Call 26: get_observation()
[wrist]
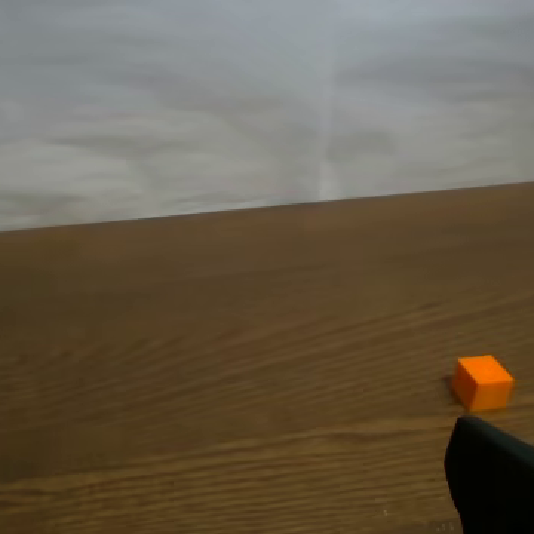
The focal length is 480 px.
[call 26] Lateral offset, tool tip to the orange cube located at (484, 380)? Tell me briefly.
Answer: Maybe 6.7 inches right.
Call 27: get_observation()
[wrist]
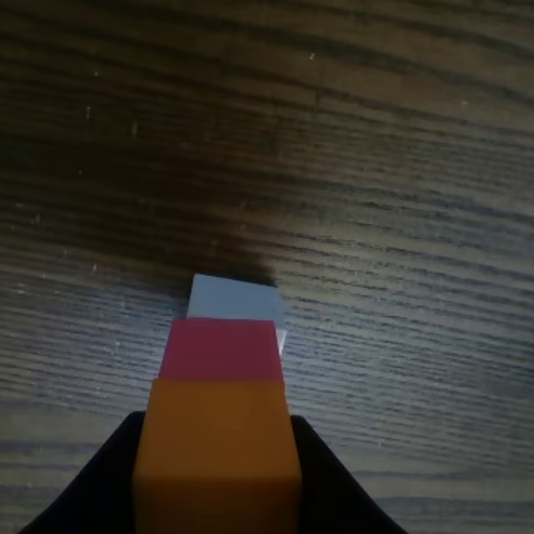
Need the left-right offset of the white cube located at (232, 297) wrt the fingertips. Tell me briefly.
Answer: Estimate: 0.1 inches right.
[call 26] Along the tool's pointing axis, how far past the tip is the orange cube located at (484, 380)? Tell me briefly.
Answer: 7.6 inches ahead.
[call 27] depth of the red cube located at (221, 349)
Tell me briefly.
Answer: Around 4.1 inches.
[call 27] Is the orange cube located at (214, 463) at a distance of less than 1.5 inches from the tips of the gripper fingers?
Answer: yes
